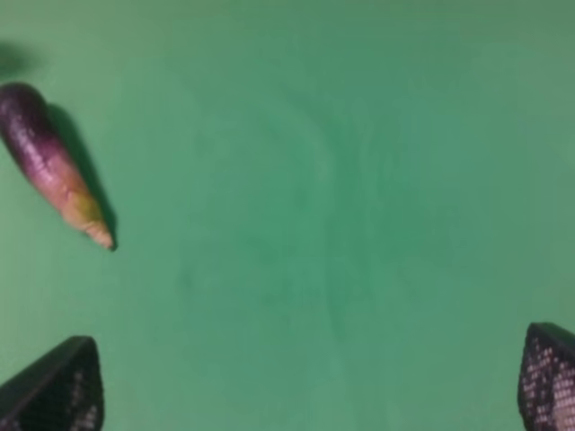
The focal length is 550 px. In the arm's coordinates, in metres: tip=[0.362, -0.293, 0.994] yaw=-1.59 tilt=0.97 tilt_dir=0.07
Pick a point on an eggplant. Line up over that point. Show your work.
Eggplant: pixel (49, 162)
Spot straight below the gripper: below the picture
Gap right in the picture ≈ -0.192 m
Gap up in the picture ≈ 0.210 m
Picture right, in the arm's axes = (cos(yaw), sin(yaw)) = (cos(-1.59), sin(-1.59)) = (-0.019, -1.000)
Picture up, in the arm's axes = (-sin(yaw), cos(yaw)) = (1.000, -0.019)
Move = gap right × picture right + gap up × picture up = -0.192 × (-0.019, -1.000) + 0.210 × (1.000, -0.019) = (0.214, 0.188) m
Target = tip + move = (0.362, -0.293) + (0.214, 0.188) = (0.576, -0.105) m
Length of the move = √(0.214² + 0.188²) = 0.285 m
Lined up to begin with (within 0.02 m)? 0.285 ≥ 0.02, so no
